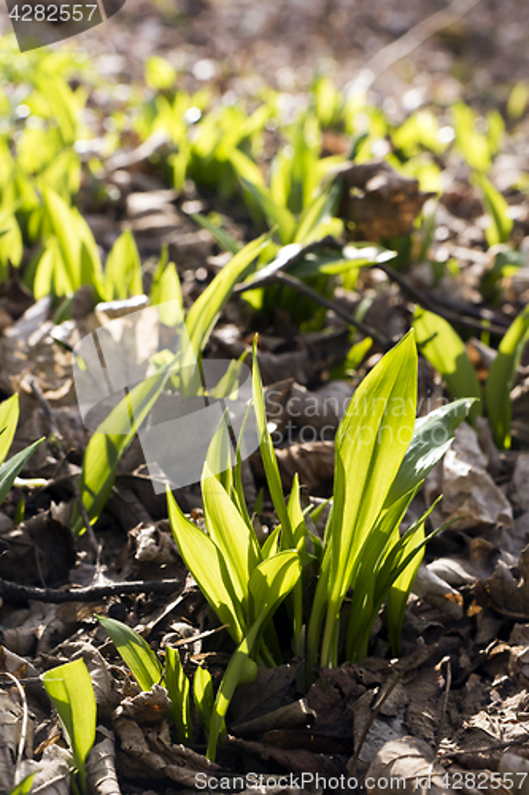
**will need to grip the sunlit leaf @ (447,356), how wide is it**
0.021 m.

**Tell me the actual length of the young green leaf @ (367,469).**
0.129 m.

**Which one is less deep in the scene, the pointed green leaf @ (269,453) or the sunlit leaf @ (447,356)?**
The pointed green leaf.

